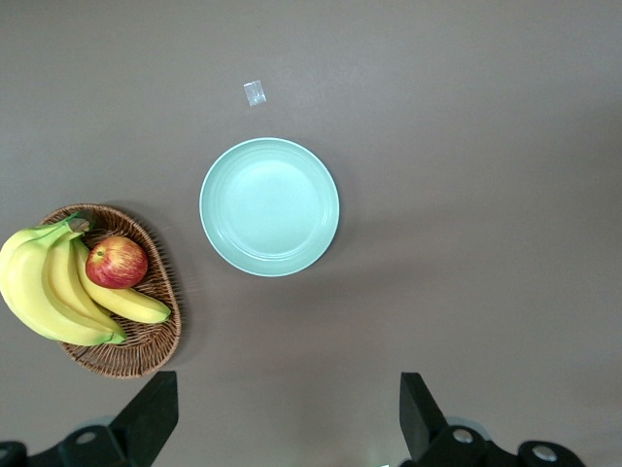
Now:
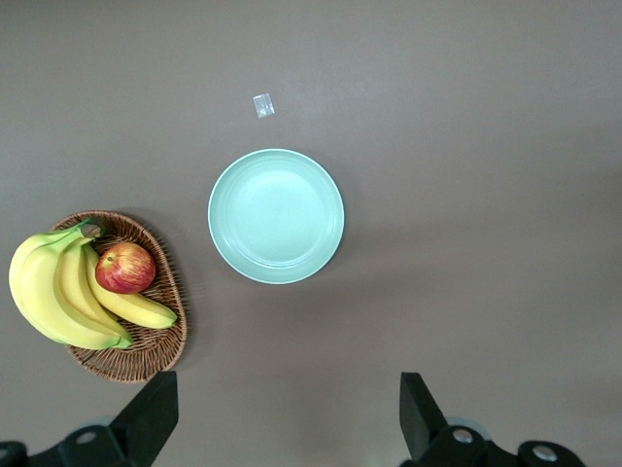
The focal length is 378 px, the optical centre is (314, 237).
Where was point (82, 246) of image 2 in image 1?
[71, 241]
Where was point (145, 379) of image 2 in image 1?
[140, 375]
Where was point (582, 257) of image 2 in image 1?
[585, 245]
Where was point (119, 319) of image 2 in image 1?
[111, 314]
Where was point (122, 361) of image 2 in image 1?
[117, 356]
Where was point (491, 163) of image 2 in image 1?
[490, 150]
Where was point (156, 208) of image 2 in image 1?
[147, 201]
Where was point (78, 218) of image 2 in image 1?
[66, 212]
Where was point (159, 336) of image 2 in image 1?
[154, 330]
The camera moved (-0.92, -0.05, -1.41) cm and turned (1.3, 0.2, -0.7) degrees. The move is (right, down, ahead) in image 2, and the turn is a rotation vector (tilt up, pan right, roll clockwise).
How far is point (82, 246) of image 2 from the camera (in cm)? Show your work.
Match in image 1: (71, 241)
Lens distortion: small
Without the rotation = (71, 241) rotated by (-1.3, -0.2, 0.7) degrees = (69, 247)
Parallax in x = 69 - 82 = -13 px
Pixels from centre = 69 - 314 = -245 px
Depth = (focal length * move right - pixels from centre * move ahead) / parallax = (378 * (-0.92) - (-245) * (-1.41)) / (-13) = (-347.76 - 345.45) / (-13) = -693.21 / (-13) = 53.3 cm
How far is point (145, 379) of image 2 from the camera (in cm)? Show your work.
Match in image 1: (140, 375)
Lens distortion: small
Without the rotation = (140, 375) rotated by (-1.3, -0.2, 0.7) degrees = (135, 383)
Parallax in x = 135 - 145 = -10 px
Pixels from centre = 135 - 314 = -179 px
Depth = (focal length * move right - pixels from centre * move ahead) / parallax = (378 * (-0.92) - (-179) * (-1.41)) / (-10) = (-347.76 - 252.39) / (-10) = -600.15 / (-10) = 60.0 cm
